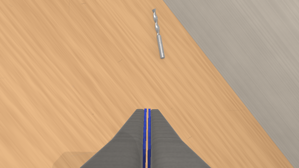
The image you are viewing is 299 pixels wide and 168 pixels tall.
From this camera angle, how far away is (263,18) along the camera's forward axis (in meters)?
0.309

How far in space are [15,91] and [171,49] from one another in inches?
7.15

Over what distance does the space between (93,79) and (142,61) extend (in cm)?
6.2

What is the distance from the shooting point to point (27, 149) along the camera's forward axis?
0.614ft

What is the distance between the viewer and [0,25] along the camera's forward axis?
0.204 m

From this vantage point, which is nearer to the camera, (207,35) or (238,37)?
(238,37)

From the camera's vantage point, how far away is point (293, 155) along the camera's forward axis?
437mm

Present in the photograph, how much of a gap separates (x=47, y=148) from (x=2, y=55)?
10.3 cm

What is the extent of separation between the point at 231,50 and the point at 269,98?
0.388 feet

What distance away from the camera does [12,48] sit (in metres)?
0.202

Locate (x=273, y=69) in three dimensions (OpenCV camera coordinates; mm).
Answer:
(215, -26, 348)

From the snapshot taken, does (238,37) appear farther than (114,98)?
Yes

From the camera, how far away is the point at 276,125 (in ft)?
1.379

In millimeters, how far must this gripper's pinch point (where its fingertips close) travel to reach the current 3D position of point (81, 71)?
141

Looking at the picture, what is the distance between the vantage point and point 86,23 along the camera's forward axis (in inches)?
9.22

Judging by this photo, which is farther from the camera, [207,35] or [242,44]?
[207,35]

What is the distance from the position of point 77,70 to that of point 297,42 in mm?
308

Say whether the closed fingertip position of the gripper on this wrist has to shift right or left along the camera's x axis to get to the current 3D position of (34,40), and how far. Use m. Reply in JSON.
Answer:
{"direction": "left", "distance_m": 0.120}

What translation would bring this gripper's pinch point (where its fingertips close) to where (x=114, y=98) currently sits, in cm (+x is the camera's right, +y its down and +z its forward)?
(-3.8, -0.3, 12.0)

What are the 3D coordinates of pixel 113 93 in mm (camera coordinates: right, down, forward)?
(-40, 11, 226)

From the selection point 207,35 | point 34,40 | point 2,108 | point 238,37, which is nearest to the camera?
point 2,108

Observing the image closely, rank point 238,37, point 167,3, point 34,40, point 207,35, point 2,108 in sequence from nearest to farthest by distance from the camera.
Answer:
point 2,108
point 34,40
point 238,37
point 207,35
point 167,3

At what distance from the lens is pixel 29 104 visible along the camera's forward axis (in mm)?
196

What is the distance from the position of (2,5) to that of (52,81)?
0.313 ft

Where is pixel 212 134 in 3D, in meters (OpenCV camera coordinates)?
(0.081, 0.065, 0.255)

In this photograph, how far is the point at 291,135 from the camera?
40.8 centimetres
